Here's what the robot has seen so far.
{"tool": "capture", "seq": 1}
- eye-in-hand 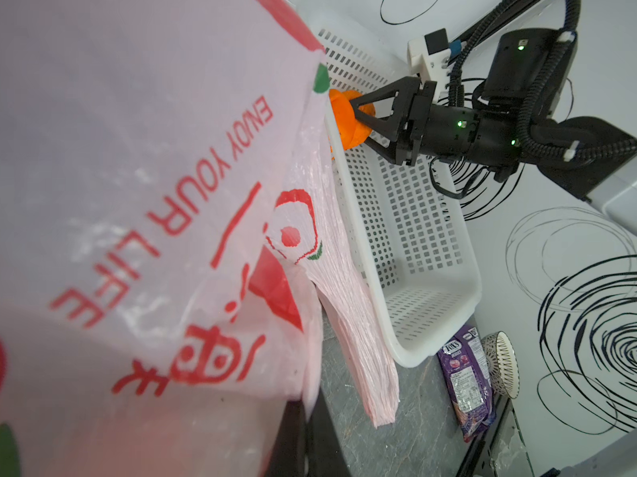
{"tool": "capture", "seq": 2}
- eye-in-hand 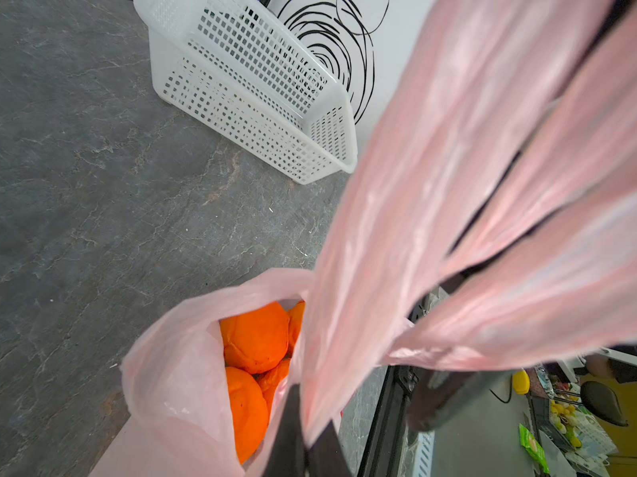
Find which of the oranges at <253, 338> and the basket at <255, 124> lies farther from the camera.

The basket

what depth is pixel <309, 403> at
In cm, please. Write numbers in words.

Eight centimetres

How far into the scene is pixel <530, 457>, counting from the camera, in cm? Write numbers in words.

Sixty-eight centimetres

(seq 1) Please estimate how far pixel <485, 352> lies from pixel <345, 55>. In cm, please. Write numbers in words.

Fifty-four centimetres

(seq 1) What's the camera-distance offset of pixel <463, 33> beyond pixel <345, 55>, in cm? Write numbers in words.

Twenty-eight centimetres

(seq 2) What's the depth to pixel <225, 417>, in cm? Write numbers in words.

Twenty centimetres

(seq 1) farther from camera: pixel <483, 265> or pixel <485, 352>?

Pixel <483, 265>

